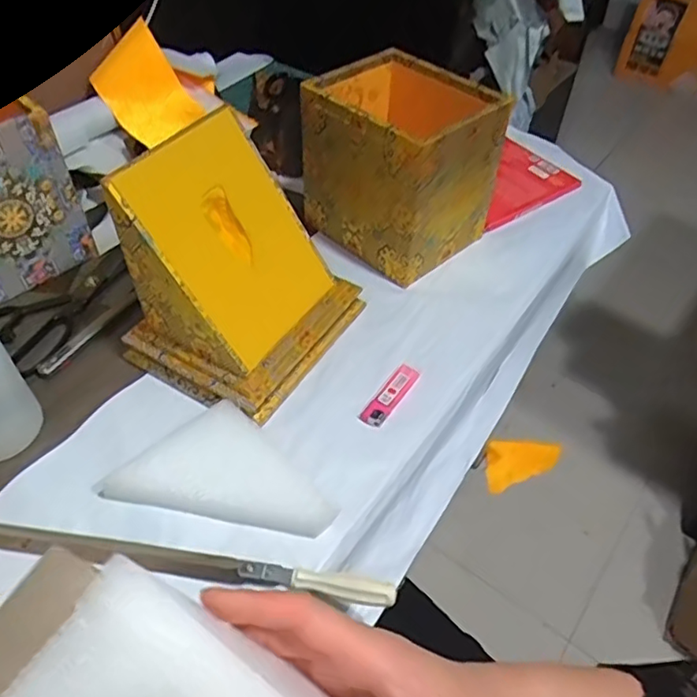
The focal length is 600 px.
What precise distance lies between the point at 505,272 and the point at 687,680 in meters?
0.460

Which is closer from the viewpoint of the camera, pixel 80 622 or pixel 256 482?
pixel 80 622

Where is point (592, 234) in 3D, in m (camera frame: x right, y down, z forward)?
(0.341, -0.159, 0.832)

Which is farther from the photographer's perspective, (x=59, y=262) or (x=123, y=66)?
(x=123, y=66)

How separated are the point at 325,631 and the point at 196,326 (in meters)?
0.322

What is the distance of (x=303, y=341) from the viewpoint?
23.41 inches

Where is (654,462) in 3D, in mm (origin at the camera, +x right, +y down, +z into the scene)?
(714, 266, 1389)

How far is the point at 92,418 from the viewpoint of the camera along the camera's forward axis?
0.567 m

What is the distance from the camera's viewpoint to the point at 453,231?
68.5cm

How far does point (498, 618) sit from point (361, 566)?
0.746m

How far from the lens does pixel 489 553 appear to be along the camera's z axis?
1213 mm

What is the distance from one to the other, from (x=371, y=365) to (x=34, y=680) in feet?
1.402

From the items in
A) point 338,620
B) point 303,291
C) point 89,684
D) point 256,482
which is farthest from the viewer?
point 303,291

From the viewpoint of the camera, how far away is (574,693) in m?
0.321

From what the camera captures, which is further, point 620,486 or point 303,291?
point 620,486

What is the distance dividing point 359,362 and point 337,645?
365mm

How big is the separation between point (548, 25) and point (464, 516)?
1.235 meters

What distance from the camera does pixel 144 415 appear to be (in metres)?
0.568

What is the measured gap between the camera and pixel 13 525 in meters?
0.489

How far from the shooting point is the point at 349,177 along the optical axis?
0.652 metres

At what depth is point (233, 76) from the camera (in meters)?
1.176

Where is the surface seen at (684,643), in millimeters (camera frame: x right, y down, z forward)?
(614, 540, 1089)

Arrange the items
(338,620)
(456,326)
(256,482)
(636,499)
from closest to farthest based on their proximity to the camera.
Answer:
1. (338,620)
2. (256,482)
3. (456,326)
4. (636,499)
